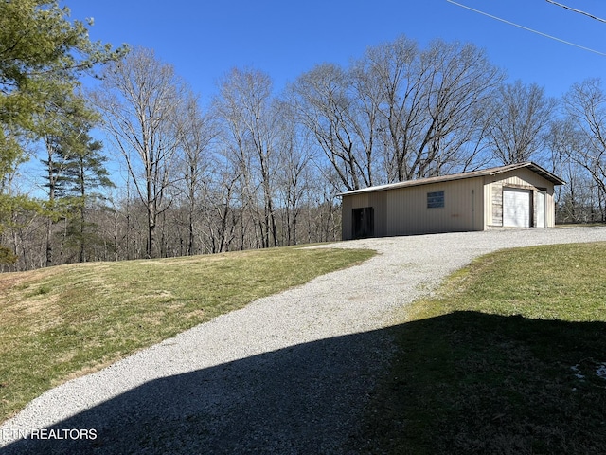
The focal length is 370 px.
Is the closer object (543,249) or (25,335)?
(25,335)

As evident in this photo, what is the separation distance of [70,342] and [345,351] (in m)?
3.81

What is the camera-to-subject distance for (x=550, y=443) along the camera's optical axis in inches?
87.0

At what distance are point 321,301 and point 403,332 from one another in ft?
6.93

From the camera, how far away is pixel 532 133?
33906 mm

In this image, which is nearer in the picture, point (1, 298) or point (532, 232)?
point (1, 298)

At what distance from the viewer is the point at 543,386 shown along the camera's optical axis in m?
2.90

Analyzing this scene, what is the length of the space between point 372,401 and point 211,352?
2244 mm

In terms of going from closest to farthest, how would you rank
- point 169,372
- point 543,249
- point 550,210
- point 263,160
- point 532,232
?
point 169,372
point 543,249
point 532,232
point 550,210
point 263,160

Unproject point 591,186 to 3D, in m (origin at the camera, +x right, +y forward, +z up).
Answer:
(26.11, 33.91, 3.73)

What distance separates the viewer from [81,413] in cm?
323

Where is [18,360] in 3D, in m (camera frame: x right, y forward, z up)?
(-3.50, 4.61, -1.64)

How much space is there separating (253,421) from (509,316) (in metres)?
3.42

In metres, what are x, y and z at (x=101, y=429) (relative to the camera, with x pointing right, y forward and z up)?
(-1.58, 2.95, -1.59)

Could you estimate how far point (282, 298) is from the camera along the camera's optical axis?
23.0 feet

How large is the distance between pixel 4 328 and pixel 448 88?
3152 cm

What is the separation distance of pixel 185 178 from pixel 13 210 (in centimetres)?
1708

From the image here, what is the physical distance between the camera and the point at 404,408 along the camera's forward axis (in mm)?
2816

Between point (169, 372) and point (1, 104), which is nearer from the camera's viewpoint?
point (169, 372)

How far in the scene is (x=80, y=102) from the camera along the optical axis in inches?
382

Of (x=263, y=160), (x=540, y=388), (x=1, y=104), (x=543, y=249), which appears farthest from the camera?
(x=263, y=160)

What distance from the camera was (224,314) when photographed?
6.16 m

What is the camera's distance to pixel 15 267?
2936 centimetres
